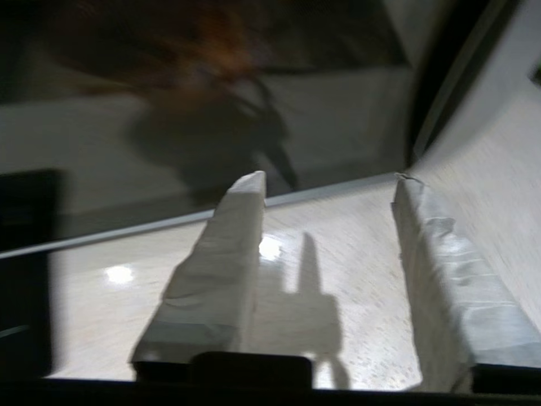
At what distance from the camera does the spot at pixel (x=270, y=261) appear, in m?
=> The depth is 0.320 metres.
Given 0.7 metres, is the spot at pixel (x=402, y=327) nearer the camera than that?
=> yes
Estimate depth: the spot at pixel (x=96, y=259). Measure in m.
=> Roughly 0.323 metres from the viewpoint.
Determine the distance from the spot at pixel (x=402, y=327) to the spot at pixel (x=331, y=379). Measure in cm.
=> Somewhere around 7.2 centimetres.
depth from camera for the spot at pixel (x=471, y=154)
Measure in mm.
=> Somewhere near 366 millimetres.
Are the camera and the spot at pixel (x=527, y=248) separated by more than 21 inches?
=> no
